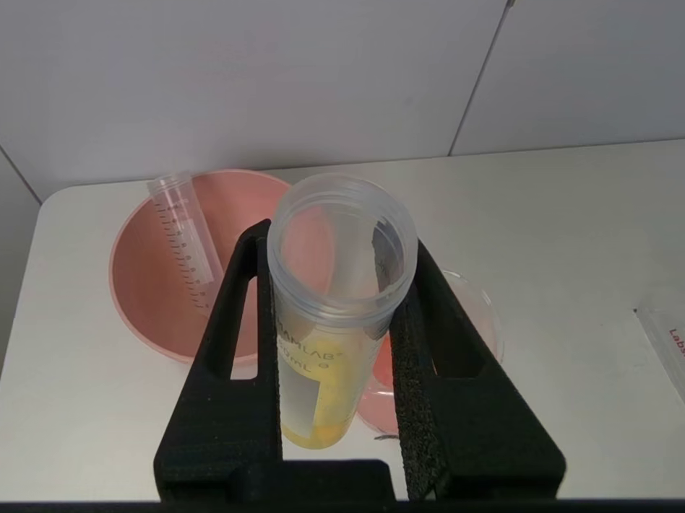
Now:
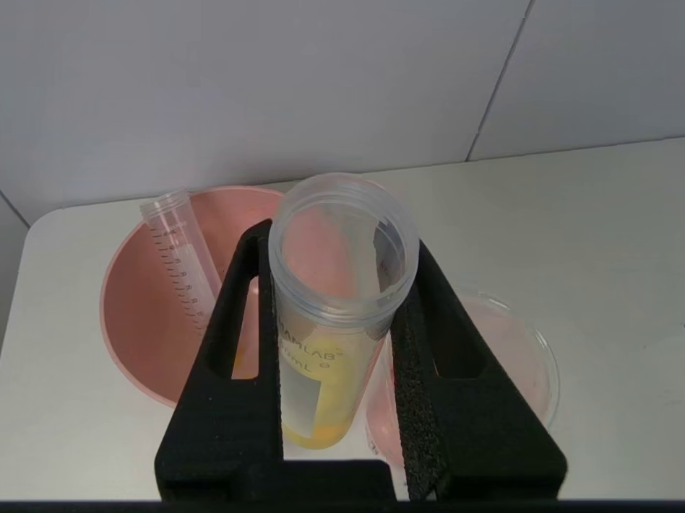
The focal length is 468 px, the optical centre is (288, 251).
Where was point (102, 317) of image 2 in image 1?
[112, 279]
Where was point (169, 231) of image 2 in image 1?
[172, 207]
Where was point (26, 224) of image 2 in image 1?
[38, 200]
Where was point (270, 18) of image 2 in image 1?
[270, 17]
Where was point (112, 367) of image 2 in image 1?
[116, 330]
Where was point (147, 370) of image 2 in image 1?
[150, 329]
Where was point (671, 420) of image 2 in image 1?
[615, 391]
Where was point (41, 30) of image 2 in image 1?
[64, 21]
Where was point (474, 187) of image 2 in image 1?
[454, 180]
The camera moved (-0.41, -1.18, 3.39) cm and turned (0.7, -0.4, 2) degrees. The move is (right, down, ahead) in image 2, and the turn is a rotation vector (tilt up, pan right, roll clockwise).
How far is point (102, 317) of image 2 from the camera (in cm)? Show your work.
In image 1: (112, 279)
Lens distortion: small
Corrected for the turn = (112, 279) rotated by (-0.7, 0.4, -2) degrees = (117, 291)
Parallax in y = 291 - 317 = -26 px
Pixels from centre = 291 - 251 = 40 px
Depth = (focal length * move down - pixels from centre * move ahead) / parallax = (468 * (-1.18) - 40 * 3.39) / (-26) = (-552.24 - 135.6) / (-26) = -687.84 / (-26) = 26.5 cm
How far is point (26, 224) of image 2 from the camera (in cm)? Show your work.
In image 1: (38, 200)
Lens distortion: small
Corrected for the turn = (38, 200) rotated by (-0.7, 0.4, -2) degrees = (41, 215)
Parallax in x = 41 - 26 = 15 px
Pixels from centre = 41 - 288 = -247 px
Depth = (focal length * move right - pixels from centre * move ahead) / parallax = (468 * (-0.41) - (-247) * 3.39) / 15 = (-191.88 - (-837.33)) / 15 = 645.45 / 15 = 43.0 cm
